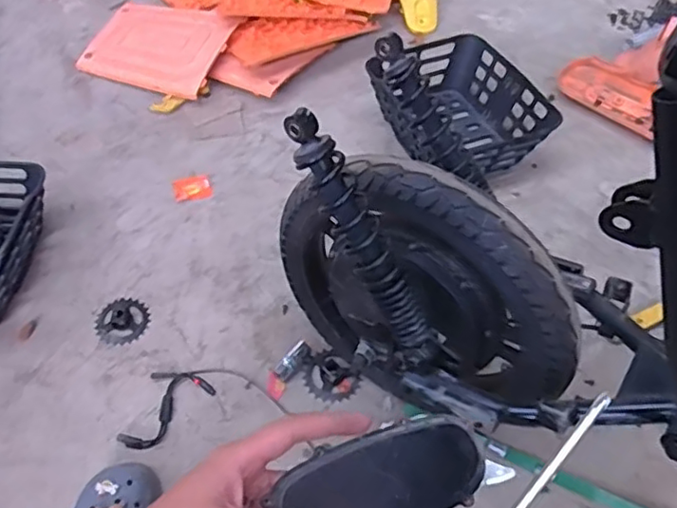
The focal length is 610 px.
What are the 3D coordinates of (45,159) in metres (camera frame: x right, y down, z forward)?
(-0.604, -0.195, 1.207)

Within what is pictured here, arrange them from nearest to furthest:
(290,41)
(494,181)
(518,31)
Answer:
(494,181) < (290,41) < (518,31)

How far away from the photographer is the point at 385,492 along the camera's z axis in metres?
0.341

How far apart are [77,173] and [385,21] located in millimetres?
814

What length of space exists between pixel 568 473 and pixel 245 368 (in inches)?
19.68

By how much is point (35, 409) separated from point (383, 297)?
1.929 feet

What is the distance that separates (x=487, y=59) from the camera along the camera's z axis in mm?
1348

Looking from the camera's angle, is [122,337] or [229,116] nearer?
[122,337]

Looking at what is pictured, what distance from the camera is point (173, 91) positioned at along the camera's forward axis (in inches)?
53.45

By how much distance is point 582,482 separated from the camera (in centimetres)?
90.7

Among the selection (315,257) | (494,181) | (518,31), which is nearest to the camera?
(315,257)

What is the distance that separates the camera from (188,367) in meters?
0.935

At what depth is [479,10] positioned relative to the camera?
1668 millimetres

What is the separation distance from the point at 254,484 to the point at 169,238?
817 mm

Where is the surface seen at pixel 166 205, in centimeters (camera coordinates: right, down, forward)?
(-33.2, -9.3, 114.8)

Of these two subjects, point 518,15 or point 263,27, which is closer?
point 263,27

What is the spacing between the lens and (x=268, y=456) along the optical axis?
1.115 ft

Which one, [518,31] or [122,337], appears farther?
[518,31]

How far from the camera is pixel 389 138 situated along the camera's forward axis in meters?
1.317

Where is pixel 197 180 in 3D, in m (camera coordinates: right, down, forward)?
(-0.281, -0.145, 1.193)

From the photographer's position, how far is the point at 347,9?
145.0 centimetres

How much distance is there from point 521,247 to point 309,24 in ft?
3.448

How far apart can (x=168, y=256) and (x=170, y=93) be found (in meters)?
0.470
